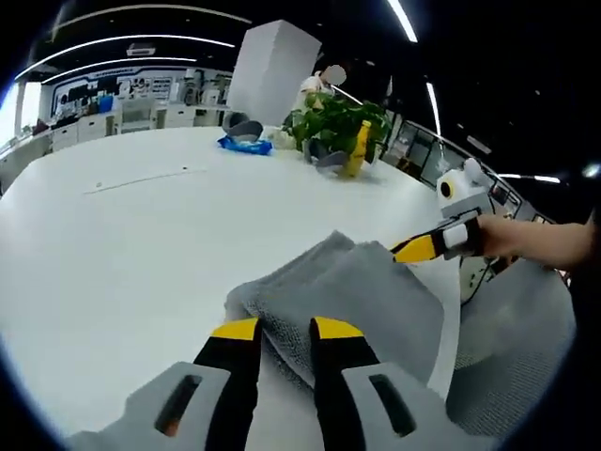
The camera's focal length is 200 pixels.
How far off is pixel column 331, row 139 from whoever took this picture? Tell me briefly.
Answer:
Pixel column 331, row 139 is at a depth of 60.8 cm.
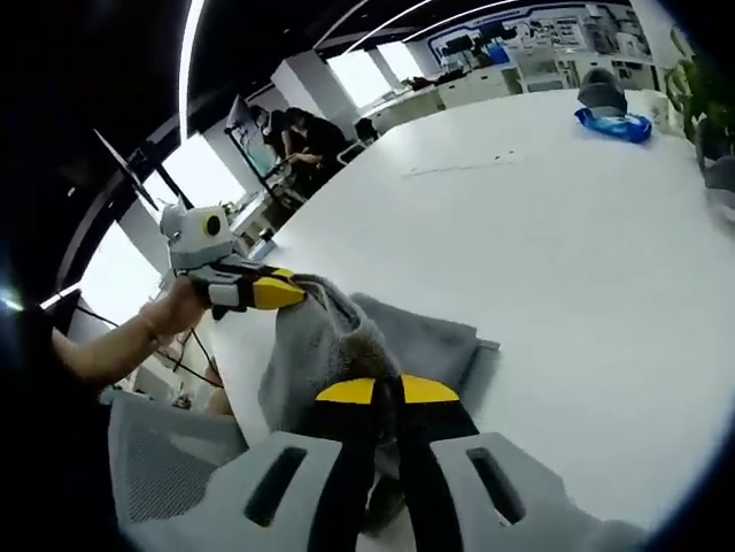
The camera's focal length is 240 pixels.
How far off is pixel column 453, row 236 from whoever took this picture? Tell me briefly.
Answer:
Pixel column 453, row 236 is at a depth of 29.8 cm.
